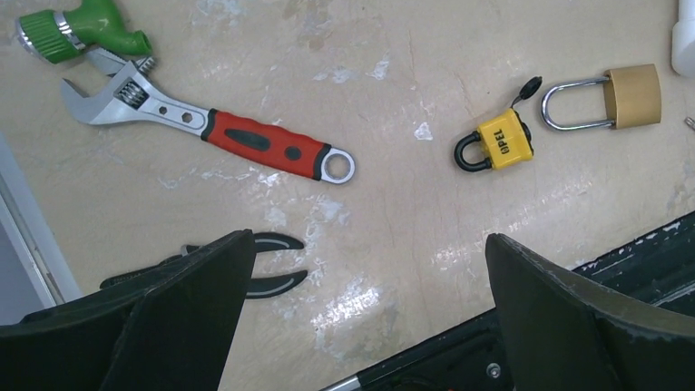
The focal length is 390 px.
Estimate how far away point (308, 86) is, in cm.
35.2
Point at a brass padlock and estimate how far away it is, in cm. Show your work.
Pixel: (631, 83)
Opposite edges: (542, 109), (659, 92)
Span in the image = √((659 - 542)² + (109 - 92)²) = 118 px
Physical span ≈ 11.0 cm
Depth = focal length · physical span / span in the image = 390 · 11.0 / 118 = 36.4 cm
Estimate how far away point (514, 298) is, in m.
0.12
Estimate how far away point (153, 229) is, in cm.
34.4
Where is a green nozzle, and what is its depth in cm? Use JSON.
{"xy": [56, 34], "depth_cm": 30.3}
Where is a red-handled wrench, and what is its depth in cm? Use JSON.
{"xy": [131, 101], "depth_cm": 32.9}
